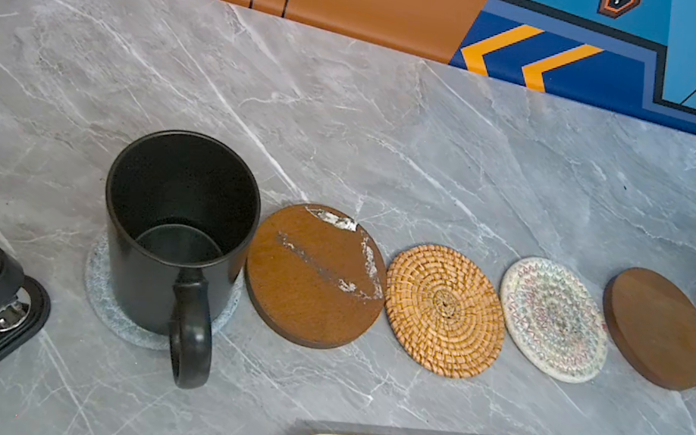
### Which of these is closer to the viewer: the spot at pixel 24,433 or the matte brown coaster at 656,327? Return JSON.
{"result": "spot at pixel 24,433"}

### How far does the camera sit from the spot at pixel 380,352? (Unit: cm) Return JSON.
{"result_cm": 37.7}

### nearer the camera? the spot at pixel 325,356 or the spot at pixel 321,173
Return JSON.
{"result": "spot at pixel 325,356"}

### What's the range from the camera to the spot at pixel 650,184? (Unit: cm) Return JSON.
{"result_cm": 60.3}

### Measure how far the spot at pixel 650,184 and the spot at pixel 321,173 are from each other. (Unit: cm) Return JSON.
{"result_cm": 40.5}

